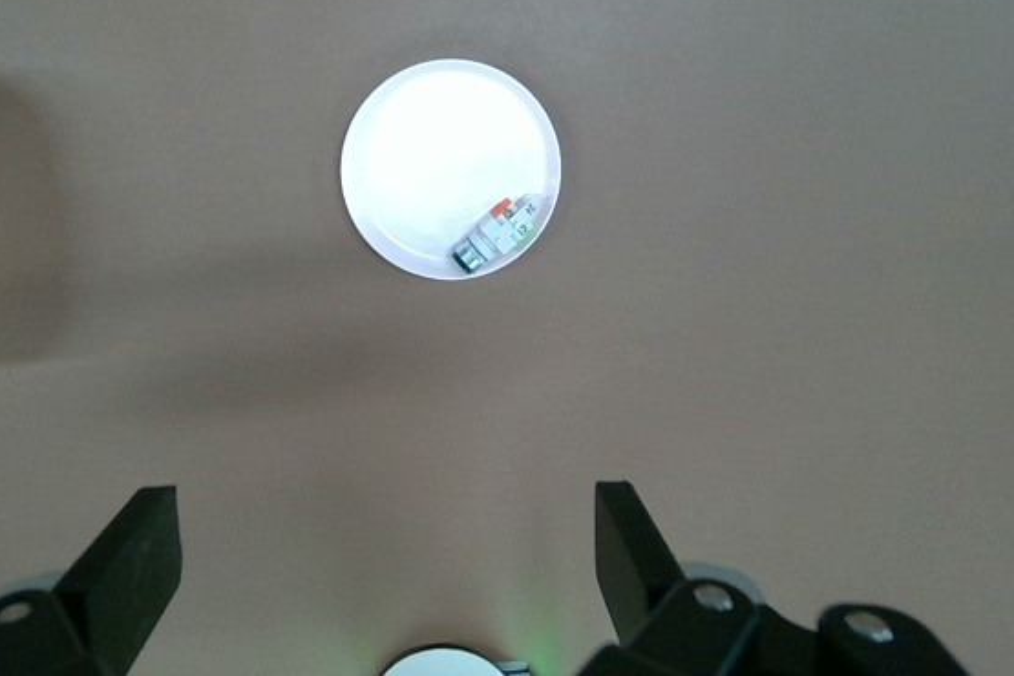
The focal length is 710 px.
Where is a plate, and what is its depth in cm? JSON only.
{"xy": [452, 137], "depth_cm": 60.0}
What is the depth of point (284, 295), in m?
0.627
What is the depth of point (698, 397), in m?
0.645
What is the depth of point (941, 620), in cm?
68.5
